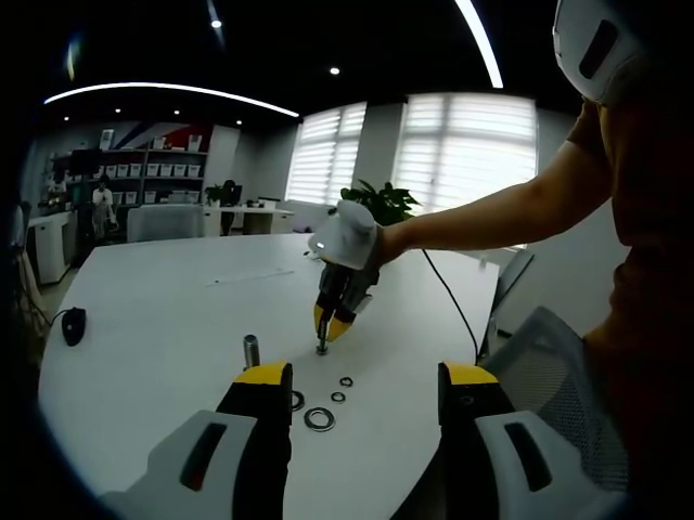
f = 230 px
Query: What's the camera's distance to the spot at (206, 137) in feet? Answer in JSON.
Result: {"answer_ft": 11.3}
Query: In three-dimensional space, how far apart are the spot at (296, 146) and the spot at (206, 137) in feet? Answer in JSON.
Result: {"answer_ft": 6.8}
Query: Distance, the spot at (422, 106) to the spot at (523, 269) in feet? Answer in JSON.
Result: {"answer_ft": 8.0}
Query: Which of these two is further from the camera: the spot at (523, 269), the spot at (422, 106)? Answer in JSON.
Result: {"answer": "spot at (422, 106)"}
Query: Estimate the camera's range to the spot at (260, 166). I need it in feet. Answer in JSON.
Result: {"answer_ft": 14.9}
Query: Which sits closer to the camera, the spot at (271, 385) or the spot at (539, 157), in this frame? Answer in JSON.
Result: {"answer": "spot at (271, 385)"}
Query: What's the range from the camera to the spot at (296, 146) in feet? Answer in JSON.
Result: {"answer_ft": 12.5}
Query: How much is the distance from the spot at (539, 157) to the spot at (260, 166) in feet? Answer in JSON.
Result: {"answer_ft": 16.9}
